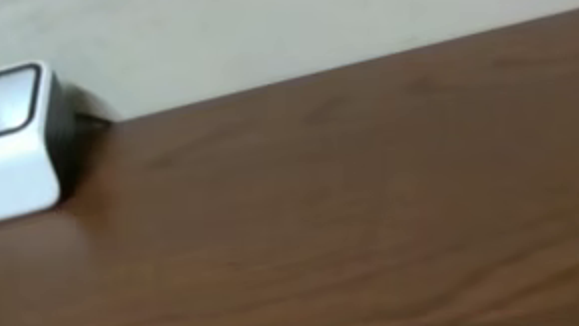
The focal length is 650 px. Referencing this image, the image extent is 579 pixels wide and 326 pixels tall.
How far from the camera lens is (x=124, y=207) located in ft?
1.60

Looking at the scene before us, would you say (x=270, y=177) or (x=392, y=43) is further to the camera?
(x=392, y=43)

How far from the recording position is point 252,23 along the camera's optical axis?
22.71 inches

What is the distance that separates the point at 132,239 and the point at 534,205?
262 mm

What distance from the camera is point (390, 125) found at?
1.612 feet

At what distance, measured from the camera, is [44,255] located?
1.512ft

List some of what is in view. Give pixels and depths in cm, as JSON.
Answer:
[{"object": "scanner", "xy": [4, 143], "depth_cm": 48.5}]

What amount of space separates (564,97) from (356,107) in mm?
157

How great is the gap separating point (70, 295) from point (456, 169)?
261 millimetres

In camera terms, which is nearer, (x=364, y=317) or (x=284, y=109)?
(x=364, y=317)

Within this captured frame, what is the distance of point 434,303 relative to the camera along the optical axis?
0.33 metres

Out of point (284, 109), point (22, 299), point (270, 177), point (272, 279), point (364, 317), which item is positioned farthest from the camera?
point (284, 109)

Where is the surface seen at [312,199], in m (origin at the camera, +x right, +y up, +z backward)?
(0.016, -0.024, -0.434)

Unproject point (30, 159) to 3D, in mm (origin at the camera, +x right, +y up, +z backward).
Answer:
(-192, 3, -483)

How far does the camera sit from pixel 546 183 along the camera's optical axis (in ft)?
1.27

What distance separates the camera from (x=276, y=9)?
22.47 inches

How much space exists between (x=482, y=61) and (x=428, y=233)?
0.22 meters

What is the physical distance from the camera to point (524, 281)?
0.33 m
